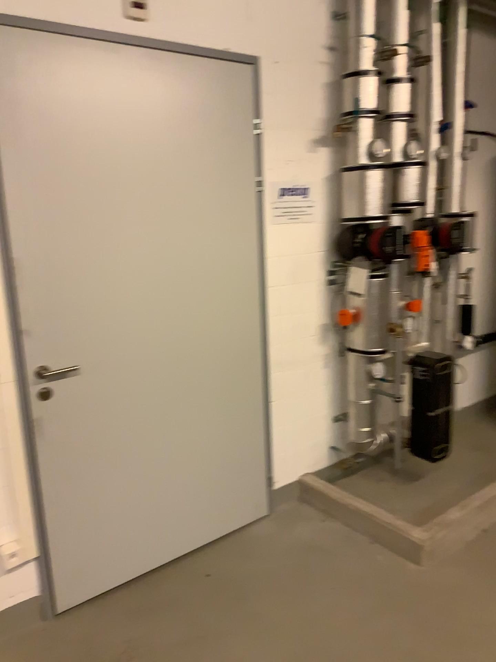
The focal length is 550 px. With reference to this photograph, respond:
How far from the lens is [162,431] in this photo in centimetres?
244

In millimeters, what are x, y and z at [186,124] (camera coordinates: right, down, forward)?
(-255, -836, 2309)

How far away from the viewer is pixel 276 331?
2795mm

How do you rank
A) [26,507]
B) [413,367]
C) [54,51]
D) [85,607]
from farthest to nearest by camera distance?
[413,367] → [85,607] → [26,507] → [54,51]

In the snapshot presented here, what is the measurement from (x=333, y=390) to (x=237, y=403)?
27.6 inches

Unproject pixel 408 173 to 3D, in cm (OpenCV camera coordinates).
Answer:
(84, -79, 288)

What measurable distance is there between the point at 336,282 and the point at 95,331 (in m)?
1.40

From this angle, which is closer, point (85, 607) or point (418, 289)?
point (85, 607)

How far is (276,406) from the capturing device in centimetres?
287

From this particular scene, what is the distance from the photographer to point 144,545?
2.46 m

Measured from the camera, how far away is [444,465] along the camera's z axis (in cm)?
340

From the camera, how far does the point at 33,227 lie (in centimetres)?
197

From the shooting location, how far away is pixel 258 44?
2.50m

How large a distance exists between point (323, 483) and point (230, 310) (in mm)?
1103

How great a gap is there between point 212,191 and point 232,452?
1.26m

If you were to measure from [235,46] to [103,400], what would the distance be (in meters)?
1.63

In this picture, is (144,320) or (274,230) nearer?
(144,320)

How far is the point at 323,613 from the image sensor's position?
219 cm

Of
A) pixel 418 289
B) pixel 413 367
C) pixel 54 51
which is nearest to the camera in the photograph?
pixel 54 51

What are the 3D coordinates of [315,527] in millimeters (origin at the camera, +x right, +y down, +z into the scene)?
(343, 1021, 2762)

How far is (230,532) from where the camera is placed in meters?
2.74

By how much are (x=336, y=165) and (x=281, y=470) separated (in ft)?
5.42

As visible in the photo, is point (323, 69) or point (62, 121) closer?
point (62, 121)
